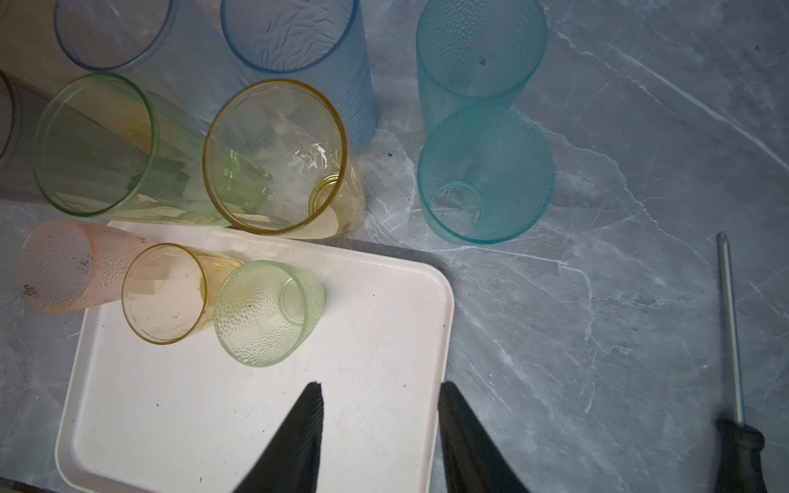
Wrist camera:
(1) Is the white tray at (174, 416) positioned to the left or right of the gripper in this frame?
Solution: I'm going with left.
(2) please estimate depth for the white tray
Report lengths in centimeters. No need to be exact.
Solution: 29 centimeters from the camera.
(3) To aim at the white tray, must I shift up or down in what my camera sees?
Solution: Shift down, then it points at the white tray.
